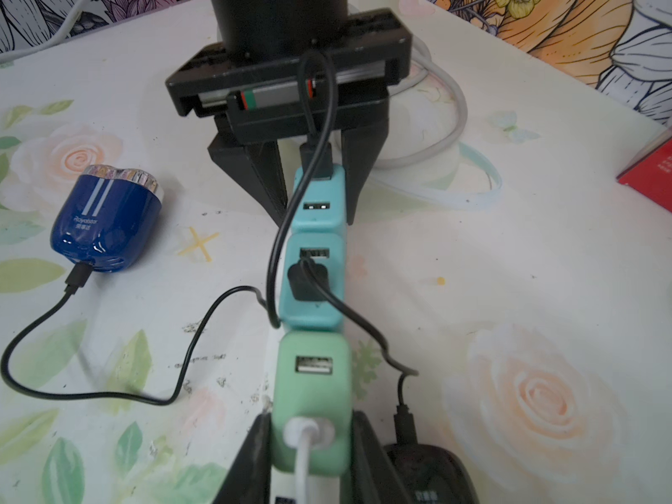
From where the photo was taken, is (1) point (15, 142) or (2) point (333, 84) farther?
(1) point (15, 142)

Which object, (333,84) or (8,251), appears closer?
(333,84)

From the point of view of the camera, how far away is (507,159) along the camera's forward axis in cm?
27.4

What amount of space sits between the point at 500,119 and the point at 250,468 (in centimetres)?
34.4

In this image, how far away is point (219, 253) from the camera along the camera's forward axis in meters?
0.197

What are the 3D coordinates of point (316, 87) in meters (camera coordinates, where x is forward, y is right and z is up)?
(0.117, -0.009, 0.062)

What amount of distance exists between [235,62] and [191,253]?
0.123 metres

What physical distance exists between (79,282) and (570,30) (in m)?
0.542

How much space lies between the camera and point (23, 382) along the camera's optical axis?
145mm

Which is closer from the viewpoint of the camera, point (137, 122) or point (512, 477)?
point (512, 477)

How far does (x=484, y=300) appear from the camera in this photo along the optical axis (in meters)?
0.205

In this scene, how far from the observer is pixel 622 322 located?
21.0cm

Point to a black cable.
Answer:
(77, 275)

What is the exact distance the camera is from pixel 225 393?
0.513 feet

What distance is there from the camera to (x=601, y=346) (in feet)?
0.655

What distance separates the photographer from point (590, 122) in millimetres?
312

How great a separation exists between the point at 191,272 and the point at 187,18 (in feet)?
1.087

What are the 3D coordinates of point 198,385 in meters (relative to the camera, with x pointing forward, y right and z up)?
(0.156, -0.081, -0.073)
